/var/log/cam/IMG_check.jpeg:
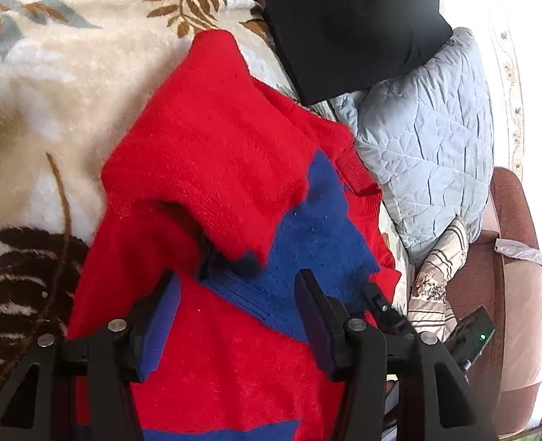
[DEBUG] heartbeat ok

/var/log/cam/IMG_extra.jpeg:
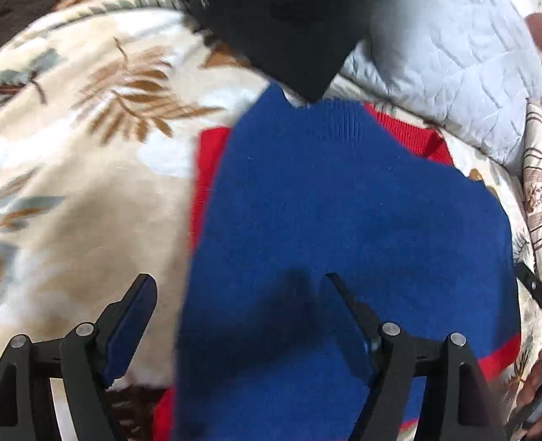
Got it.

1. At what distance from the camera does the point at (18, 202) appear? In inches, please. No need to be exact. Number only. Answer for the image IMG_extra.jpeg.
5
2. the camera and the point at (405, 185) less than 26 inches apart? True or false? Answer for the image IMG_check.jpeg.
True
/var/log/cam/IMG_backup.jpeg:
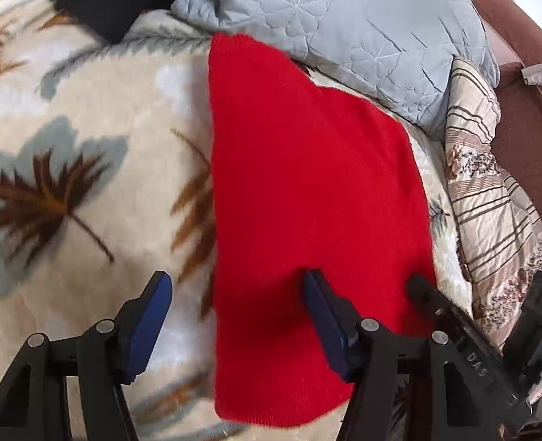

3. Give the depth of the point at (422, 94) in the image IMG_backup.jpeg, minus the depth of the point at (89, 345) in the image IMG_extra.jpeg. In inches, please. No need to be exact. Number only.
11
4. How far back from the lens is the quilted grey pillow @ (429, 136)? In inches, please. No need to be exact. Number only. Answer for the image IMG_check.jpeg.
14
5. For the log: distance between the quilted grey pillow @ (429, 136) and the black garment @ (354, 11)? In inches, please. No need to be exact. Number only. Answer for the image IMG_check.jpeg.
10
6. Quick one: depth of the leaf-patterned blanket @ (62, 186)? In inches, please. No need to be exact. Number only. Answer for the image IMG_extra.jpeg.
5
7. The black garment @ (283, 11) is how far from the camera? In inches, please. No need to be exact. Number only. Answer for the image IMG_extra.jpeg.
8
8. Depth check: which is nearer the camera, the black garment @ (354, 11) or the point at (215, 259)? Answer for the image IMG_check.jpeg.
point at (215, 259)
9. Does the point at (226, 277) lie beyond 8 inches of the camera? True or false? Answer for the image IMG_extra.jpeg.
False
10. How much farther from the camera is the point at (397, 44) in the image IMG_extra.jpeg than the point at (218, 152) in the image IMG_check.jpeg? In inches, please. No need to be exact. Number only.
5
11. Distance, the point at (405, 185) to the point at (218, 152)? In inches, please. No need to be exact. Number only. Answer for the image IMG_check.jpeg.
16
